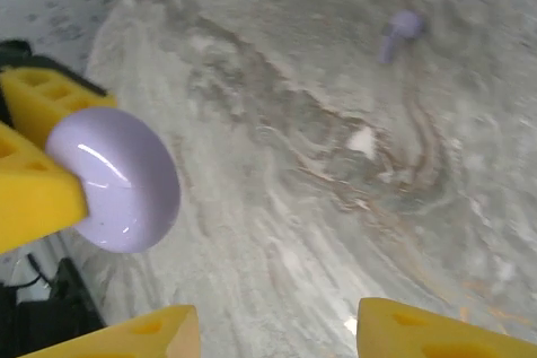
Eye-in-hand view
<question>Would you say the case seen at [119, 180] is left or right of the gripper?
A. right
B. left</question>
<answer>B</answer>
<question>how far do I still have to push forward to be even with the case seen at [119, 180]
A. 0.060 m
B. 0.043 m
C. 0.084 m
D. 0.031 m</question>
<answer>B</answer>
